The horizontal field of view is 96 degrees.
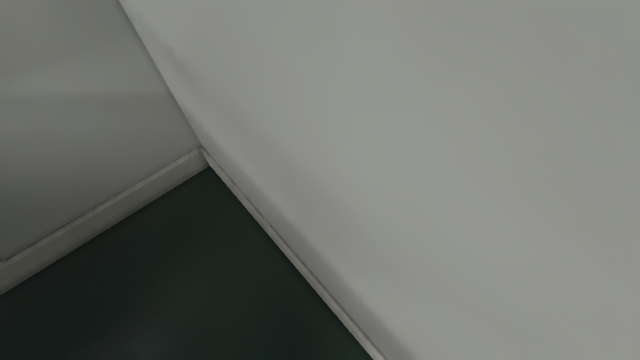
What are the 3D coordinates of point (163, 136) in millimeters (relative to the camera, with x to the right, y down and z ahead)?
(-499, -139, 916)

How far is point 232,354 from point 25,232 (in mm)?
680

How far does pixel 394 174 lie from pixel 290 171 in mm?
209

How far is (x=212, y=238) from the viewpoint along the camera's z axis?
93.7 cm

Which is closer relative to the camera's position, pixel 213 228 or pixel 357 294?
pixel 357 294

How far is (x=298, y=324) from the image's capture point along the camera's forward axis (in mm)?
784

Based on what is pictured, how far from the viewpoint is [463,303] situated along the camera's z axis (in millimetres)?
233

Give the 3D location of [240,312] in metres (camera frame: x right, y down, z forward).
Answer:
(-0.223, 0.372, 0.807)

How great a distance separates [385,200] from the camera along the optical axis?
233 millimetres

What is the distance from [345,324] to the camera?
75.3 centimetres

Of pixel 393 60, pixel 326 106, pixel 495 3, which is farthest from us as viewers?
pixel 326 106

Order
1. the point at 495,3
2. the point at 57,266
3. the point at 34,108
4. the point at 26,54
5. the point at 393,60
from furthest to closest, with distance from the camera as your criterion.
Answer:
the point at 57,266, the point at 34,108, the point at 26,54, the point at 393,60, the point at 495,3

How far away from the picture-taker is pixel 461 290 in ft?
0.732

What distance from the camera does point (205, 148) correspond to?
101.8 centimetres

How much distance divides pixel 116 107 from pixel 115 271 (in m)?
0.499

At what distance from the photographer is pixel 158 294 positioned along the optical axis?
0.844 meters

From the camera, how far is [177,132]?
941 millimetres

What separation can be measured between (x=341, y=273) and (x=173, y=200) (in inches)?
30.26

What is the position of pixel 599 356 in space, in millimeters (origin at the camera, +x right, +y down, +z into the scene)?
(148, 94, 153)

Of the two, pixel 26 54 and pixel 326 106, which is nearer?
pixel 326 106

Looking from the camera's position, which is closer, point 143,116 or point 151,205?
point 143,116

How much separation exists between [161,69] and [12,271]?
74.6cm

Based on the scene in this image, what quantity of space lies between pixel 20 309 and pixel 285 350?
2.590 feet
